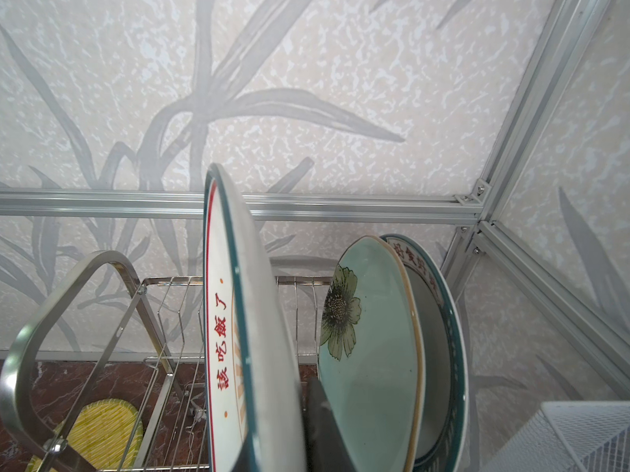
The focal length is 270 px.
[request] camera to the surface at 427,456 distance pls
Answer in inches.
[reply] 7.2 in or so.
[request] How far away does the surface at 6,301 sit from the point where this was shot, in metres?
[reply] Around 0.499 m.
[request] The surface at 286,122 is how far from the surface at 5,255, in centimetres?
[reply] approx 57.5 cm
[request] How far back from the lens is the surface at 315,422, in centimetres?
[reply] It's 7.0 cm away.
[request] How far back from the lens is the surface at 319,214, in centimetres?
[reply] Maybe 40.7 cm.
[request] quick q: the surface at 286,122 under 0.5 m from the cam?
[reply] Yes.
